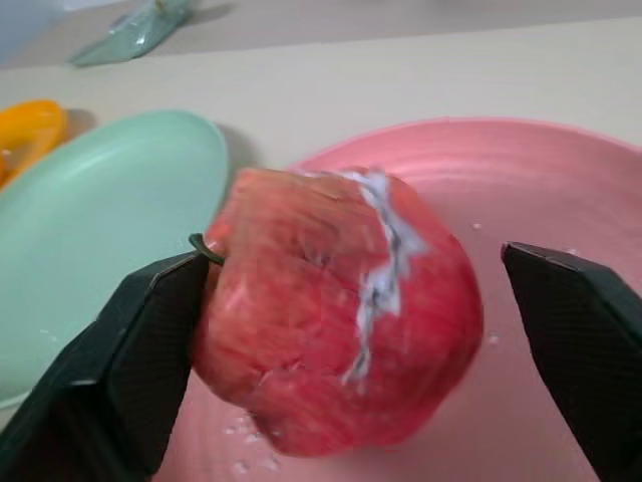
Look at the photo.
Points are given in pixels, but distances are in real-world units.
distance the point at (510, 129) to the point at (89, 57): 460 millimetres.
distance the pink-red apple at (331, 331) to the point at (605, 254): 103 millimetres.
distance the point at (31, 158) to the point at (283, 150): 248 millimetres.
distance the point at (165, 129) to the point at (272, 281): 212 millimetres.
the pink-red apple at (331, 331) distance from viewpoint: 82 millimetres.
